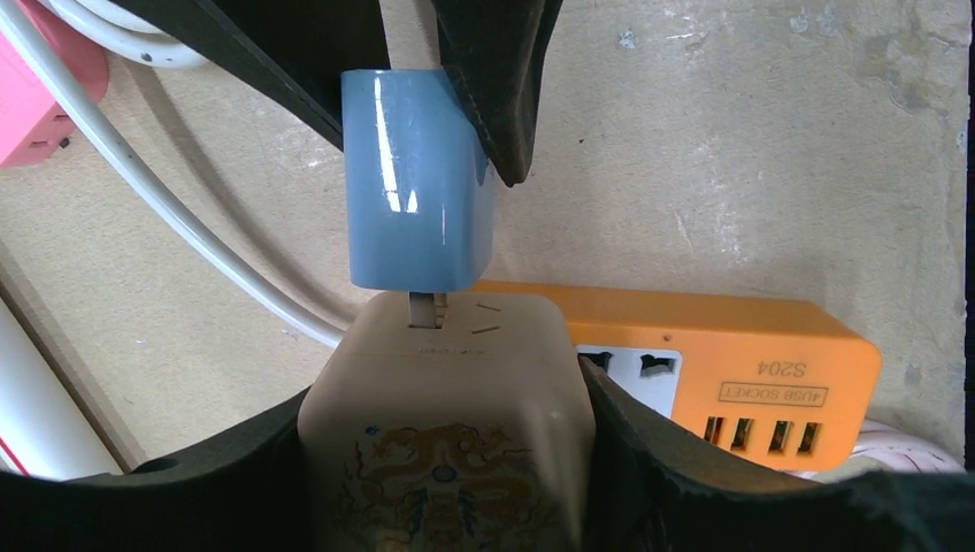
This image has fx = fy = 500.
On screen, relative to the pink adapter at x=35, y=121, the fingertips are lower.
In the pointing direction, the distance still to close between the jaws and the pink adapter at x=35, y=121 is 4.8 cm.
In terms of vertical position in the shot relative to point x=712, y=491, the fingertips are further up.
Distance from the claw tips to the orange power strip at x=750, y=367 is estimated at 8.6 cm.
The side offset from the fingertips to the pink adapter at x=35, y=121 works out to 12.5 cm to the left.
